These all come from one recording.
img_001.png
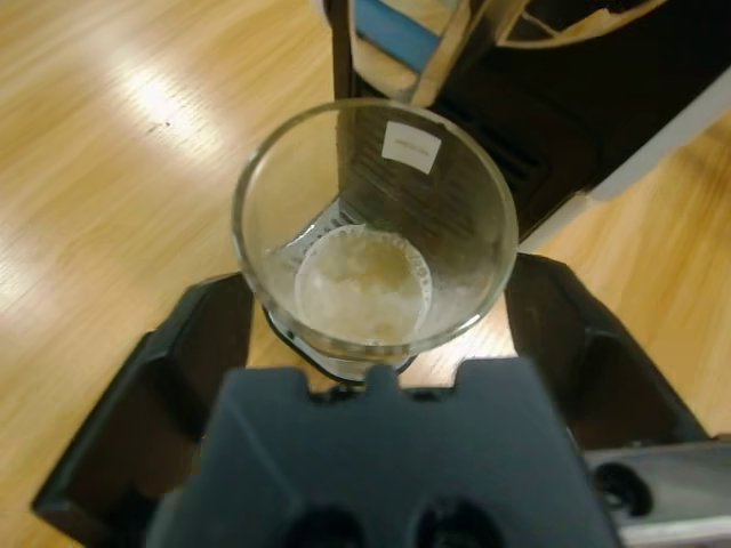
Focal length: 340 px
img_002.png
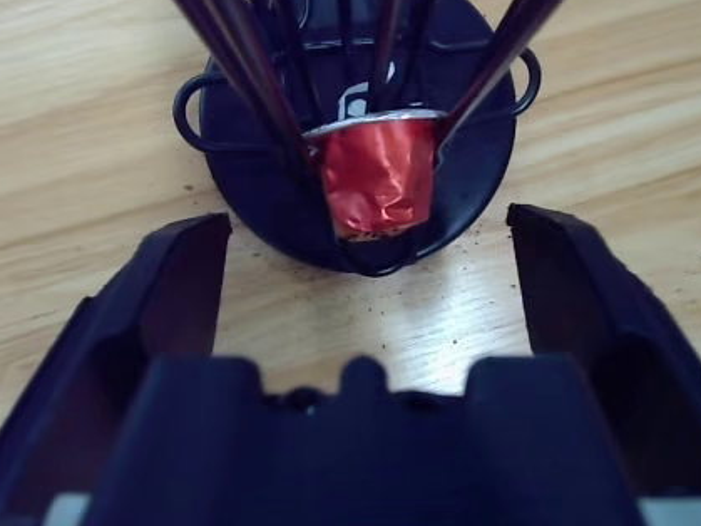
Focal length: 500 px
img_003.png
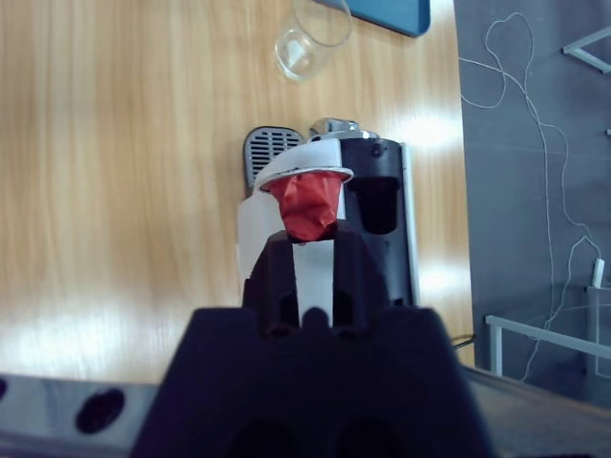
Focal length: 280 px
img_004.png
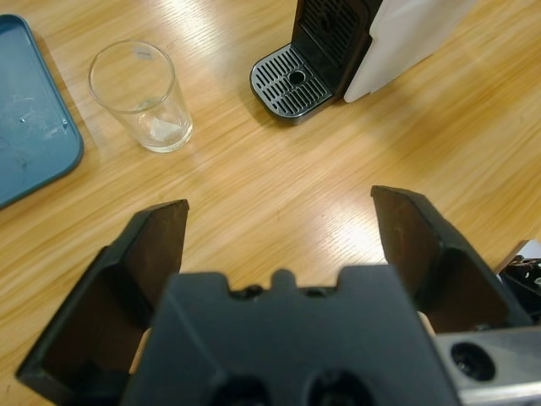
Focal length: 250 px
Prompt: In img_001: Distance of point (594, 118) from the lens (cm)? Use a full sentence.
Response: Point (594, 118) is at a depth of 7.5 cm.

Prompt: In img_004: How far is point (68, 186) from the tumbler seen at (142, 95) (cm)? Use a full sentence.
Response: The distance of point (68, 186) from the tumbler seen at (142, 95) is about 13.2 cm.

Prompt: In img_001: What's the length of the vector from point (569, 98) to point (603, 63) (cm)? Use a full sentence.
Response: The direct distance between point (569, 98) and point (603, 63) works out to 1.0 cm.

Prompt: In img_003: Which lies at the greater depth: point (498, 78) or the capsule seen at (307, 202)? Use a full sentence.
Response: Looking at point (498, 78) and the capsule seen at (307, 202), the one further back is point (498, 78).

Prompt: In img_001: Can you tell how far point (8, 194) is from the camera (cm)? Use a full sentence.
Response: Point (8, 194) lies at roughly 18.6 cm from the camera.

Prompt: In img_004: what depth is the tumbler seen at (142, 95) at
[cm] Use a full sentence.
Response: By my estimate, the tumbler seen at (142, 95) is 29.5 cm from the camera.

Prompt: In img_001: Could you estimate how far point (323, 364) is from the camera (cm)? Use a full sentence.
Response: The distance between the lens and point (323, 364) is 15.5 cm.

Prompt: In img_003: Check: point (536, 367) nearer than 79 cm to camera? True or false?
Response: false

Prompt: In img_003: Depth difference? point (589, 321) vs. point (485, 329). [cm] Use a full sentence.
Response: The front-to-back separation from point (485, 329) back to point (589, 321) is 56.3 cm.

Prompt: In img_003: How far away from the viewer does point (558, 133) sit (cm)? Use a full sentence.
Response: From where the picture was taken, point (558, 133) is about 204.0 cm away.

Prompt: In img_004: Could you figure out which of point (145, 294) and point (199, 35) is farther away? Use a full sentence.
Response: Ranking point (145, 294) and point (199, 35) by depth, the farther comes out as point (199, 35).

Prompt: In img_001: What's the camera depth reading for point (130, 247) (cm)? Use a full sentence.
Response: The camera is separated from point (130, 247) by 18.5 cm.

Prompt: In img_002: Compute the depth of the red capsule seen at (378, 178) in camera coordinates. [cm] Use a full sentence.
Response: From the lens, the red capsule seen at (378, 178) is about 12.8 cm away.

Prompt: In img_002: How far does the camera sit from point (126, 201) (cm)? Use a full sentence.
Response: The camera is separated from point (126, 201) by 17.9 cm.

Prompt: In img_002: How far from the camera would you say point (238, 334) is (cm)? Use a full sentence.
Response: The distance from the camera to point (238, 334) is 18.0 cm.

